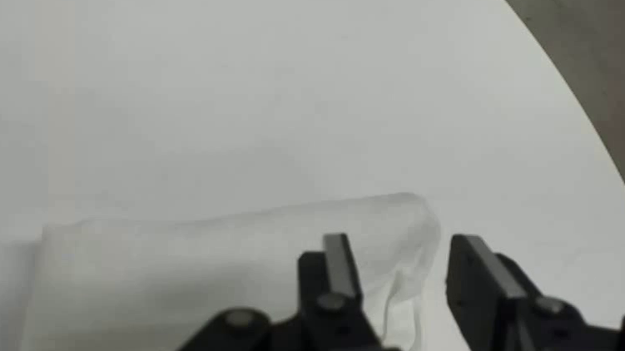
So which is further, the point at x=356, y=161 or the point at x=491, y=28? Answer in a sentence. Given the point at x=356, y=161 and the point at x=491, y=28, the farther one from the lens is the point at x=491, y=28.
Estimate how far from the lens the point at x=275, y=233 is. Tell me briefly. The depth of the point at x=275, y=233 is 0.264 m.
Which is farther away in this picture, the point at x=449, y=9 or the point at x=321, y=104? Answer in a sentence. Given the point at x=449, y=9 and the point at x=321, y=104, the farther one from the lens is the point at x=449, y=9.
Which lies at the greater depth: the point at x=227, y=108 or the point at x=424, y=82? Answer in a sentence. Comparing the point at x=424, y=82 and the point at x=227, y=108, the more distant object is the point at x=424, y=82.
